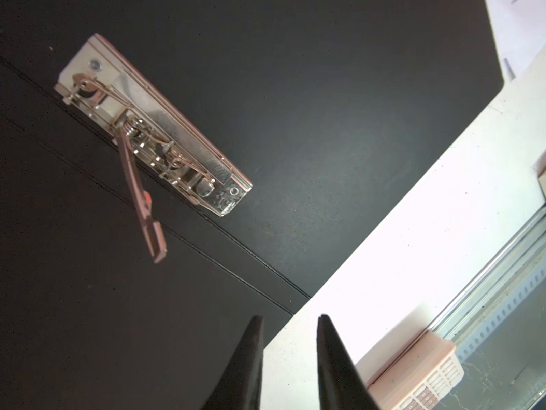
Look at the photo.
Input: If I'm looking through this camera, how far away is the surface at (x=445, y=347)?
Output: 235 millimetres
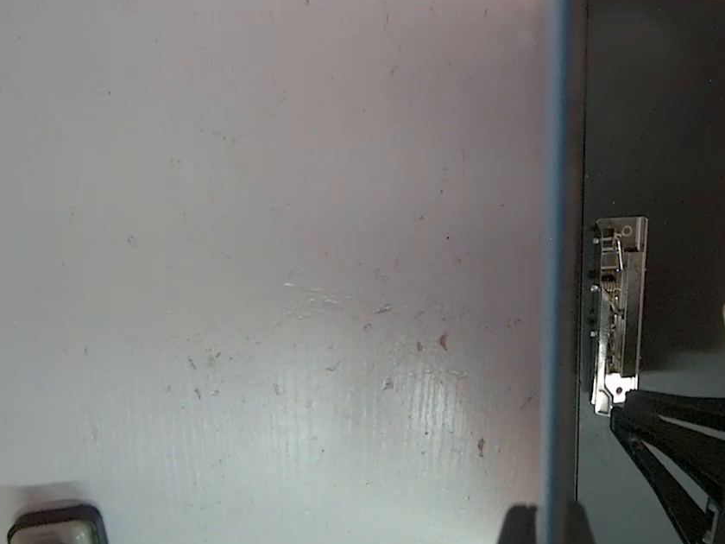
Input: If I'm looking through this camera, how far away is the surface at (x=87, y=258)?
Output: 300 millimetres
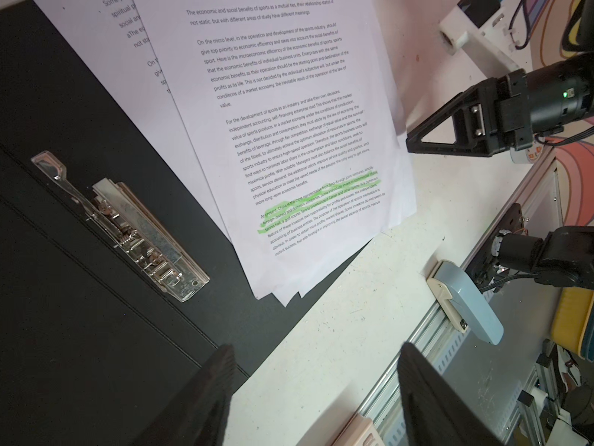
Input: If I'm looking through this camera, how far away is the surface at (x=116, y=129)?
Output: 187 millimetres
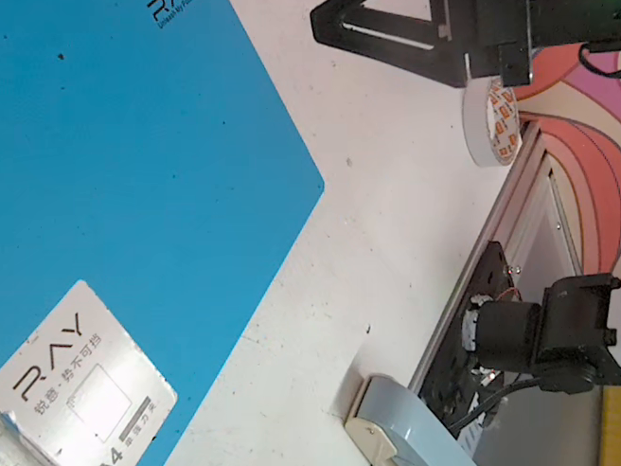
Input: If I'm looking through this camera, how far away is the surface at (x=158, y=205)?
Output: 332 millimetres
